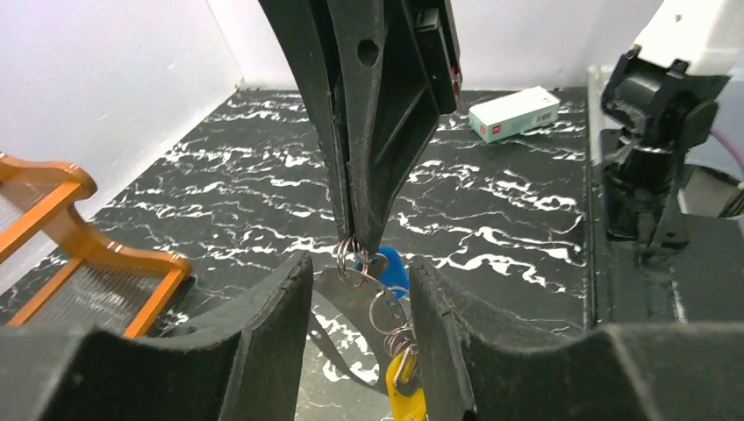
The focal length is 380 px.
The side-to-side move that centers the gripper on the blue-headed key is 1.6 centimetres right.
